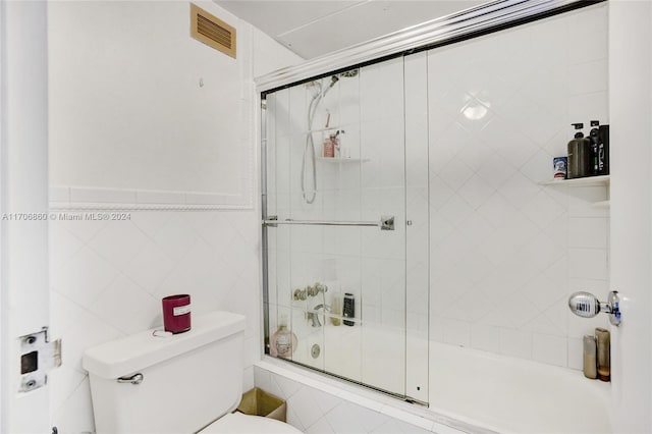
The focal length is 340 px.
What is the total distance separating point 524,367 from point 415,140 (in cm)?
128

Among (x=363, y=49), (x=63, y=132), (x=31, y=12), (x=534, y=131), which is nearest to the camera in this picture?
(x=31, y=12)

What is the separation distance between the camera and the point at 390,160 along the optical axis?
4.64 feet

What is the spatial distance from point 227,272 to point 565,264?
1.65m

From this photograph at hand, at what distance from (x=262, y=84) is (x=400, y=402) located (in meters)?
1.61

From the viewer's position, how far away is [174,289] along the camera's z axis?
1.42m

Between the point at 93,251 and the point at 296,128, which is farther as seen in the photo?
the point at 296,128

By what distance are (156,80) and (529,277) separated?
1963mm

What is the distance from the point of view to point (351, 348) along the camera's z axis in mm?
1532

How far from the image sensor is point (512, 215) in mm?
1808

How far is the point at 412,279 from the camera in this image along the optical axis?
1.44 meters

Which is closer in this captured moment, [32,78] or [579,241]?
[32,78]

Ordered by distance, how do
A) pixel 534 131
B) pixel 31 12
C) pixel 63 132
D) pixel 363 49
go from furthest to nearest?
pixel 534 131, pixel 363 49, pixel 63 132, pixel 31 12

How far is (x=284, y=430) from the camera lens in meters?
1.28

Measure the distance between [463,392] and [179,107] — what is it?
1952mm

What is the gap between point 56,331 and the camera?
108 centimetres

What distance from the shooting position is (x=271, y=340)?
179 centimetres

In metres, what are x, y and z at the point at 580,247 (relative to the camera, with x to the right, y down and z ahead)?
(1.22, 0.14, 1.64)

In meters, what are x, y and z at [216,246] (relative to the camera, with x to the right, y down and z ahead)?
(-0.51, 0.13, 1.59)

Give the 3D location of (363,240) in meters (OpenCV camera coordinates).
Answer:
(0.16, 0.10, 1.49)

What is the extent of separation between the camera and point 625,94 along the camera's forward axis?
627 millimetres

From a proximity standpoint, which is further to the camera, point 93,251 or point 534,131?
point 534,131

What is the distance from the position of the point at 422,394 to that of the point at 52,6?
1858mm
